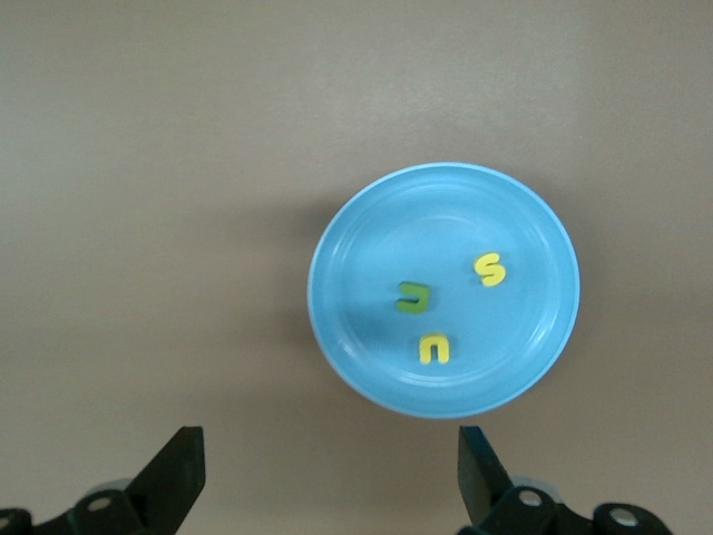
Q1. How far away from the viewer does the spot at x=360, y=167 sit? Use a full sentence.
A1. The spot at x=360, y=167 lies at roughly 32.5 cm from the camera.

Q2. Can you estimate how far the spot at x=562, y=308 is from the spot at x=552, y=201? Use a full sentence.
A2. The segment joining the spot at x=552, y=201 and the spot at x=562, y=308 has a length of 8.0 cm.

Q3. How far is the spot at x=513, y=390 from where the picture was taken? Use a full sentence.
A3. The distance between the lens and the spot at x=513, y=390 is 33.6 cm.

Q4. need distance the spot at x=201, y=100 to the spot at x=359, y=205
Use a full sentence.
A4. The direct distance between the spot at x=201, y=100 and the spot at x=359, y=205 works out to 14.3 cm.

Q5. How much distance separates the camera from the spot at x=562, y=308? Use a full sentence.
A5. The camera's distance to the spot at x=562, y=308 comes out to 32.1 cm.

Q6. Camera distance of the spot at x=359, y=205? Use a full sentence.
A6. The picture puts the spot at x=359, y=205 at a depth of 31.5 cm.

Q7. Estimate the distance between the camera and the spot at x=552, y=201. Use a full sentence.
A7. Judging by eye, the spot at x=552, y=201 is 32.0 cm from the camera.

